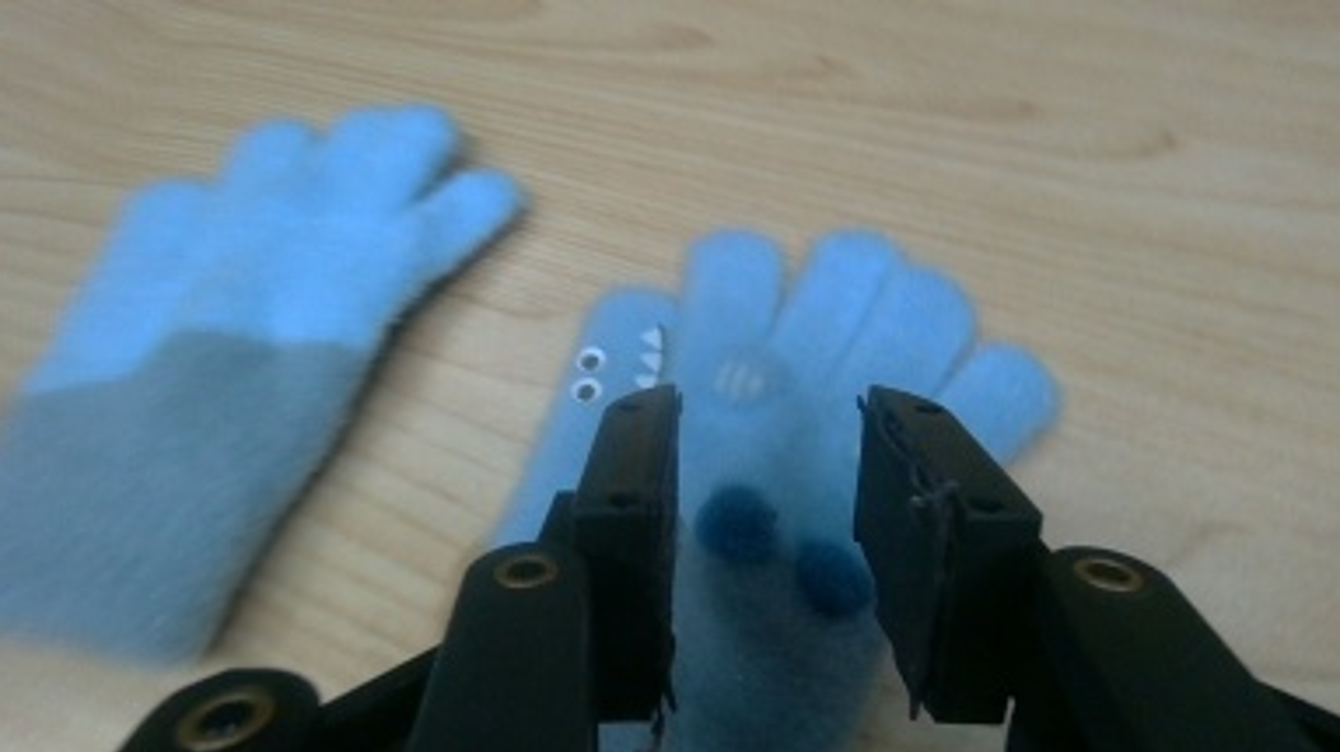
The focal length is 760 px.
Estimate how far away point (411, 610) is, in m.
0.133
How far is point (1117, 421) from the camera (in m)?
0.145
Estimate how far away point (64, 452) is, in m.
0.133
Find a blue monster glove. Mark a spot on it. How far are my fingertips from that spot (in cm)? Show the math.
Where the fingertips would meet: pixel (755, 463), depth ≈ 11.2 cm
Blue monster glove: pixel (173, 424), depth ≈ 13.4 cm
Forward = object depth - fingertip depth = 13.4 - 11.2 = 2.2 cm
Right of the fingertips ≈ -10.1 cm
Down from the fingertips ≈ -0.5 cm
Straight-line distance = √(forward² + right² + down²) = √(2.2² + (-10.1)² + (-0.5)²) = 10.3 cm
